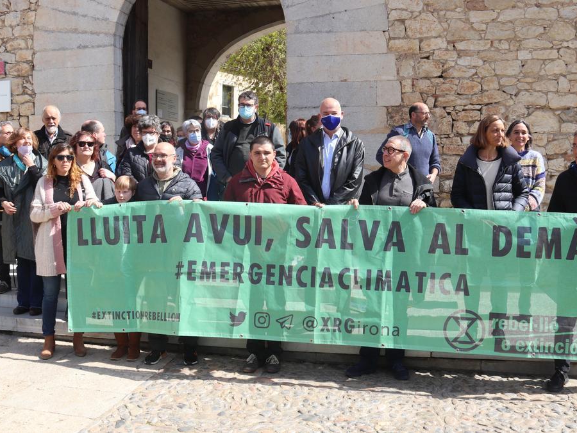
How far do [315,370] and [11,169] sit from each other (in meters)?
3.12

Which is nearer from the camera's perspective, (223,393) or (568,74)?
(223,393)

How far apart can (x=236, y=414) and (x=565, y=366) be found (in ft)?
7.36

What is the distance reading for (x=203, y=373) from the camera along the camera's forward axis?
169 inches

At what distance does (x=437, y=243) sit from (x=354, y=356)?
3.56 ft

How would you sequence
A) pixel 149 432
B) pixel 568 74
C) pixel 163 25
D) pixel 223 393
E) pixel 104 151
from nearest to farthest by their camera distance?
pixel 149 432 < pixel 223 393 < pixel 104 151 < pixel 568 74 < pixel 163 25

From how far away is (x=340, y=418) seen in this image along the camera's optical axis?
354 cm

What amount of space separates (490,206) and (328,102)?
1.49 m

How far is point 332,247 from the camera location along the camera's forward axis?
4267mm

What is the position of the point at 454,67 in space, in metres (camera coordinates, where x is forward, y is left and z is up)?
(7.13, -1.94, 1.75)

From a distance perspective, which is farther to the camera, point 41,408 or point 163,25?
point 163,25

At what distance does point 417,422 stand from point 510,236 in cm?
146

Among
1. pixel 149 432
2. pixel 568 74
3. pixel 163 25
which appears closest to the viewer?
pixel 149 432

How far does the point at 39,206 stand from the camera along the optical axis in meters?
4.57

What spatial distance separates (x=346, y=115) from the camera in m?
7.35

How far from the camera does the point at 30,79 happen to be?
852 centimetres

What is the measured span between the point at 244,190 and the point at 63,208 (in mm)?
1386

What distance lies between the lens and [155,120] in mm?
5431

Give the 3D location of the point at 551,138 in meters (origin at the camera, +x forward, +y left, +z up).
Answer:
(6.99, -2.99, 0.89)

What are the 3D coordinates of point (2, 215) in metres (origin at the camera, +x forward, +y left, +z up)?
(5.65, 2.74, 0.01)

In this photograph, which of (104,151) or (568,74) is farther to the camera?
(568,74)

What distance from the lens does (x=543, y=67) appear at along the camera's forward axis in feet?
22.7

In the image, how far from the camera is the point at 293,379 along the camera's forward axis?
4.23 m
